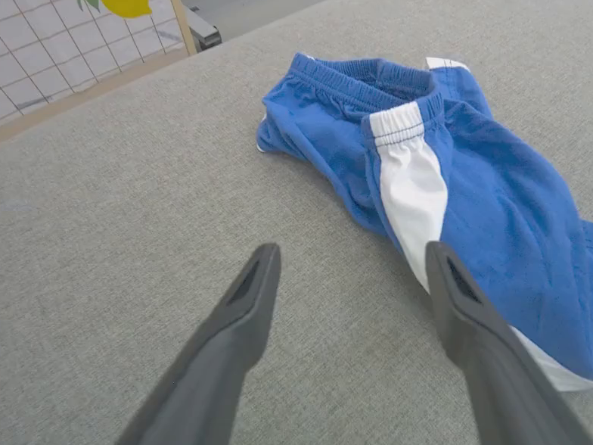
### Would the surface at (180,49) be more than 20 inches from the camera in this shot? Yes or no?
Yes

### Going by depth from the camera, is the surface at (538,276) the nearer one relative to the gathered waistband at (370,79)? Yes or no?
Yes

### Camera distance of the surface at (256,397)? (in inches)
7.2 inches from the camera.

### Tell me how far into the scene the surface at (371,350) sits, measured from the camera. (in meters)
0.194 meters, roughly.

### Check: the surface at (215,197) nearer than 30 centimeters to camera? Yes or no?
Yes

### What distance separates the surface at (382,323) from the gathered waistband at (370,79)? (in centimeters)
17.3 centimeters or so.

